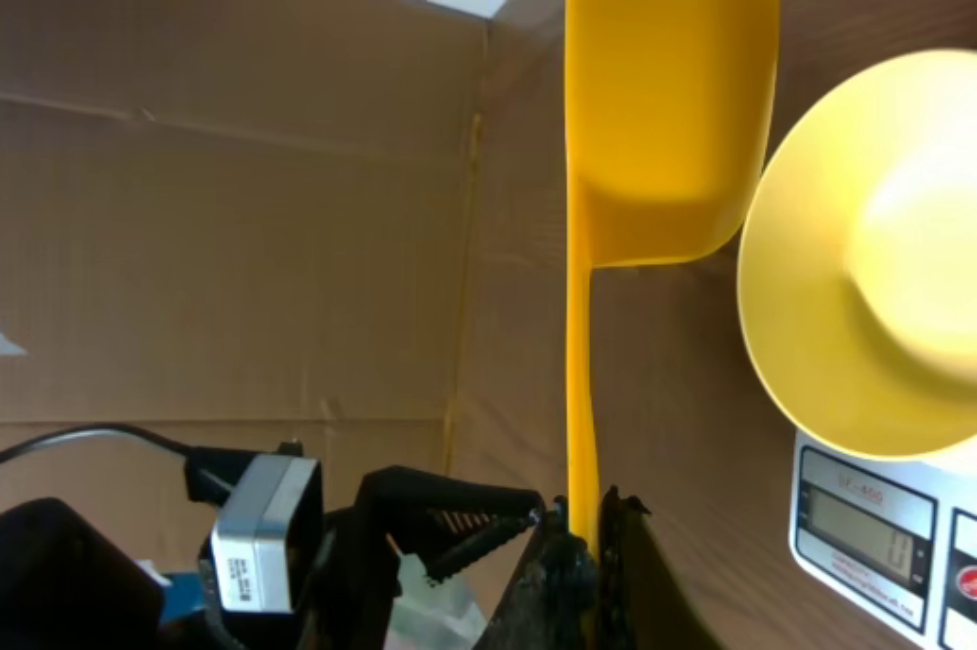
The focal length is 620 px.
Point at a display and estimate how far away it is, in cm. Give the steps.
Location: (845, 522)
Endpoints: (812, 502), (910, 560)
Size in the image = sqrt((910 - 812)**2 + (560 - 502)**2) = 114 px
True size ~ 4.7 cm
Depth = focal length * true size / size in the image = 620 * 4.7 / 114 = 25.6 cm
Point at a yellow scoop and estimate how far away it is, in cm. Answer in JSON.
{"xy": [668, 133], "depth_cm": 10.6}
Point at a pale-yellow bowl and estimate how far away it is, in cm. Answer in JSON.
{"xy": [928, 233], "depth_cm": 21.1}
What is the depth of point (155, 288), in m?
0.78
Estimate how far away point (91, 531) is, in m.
0.23
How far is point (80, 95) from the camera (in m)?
0.72
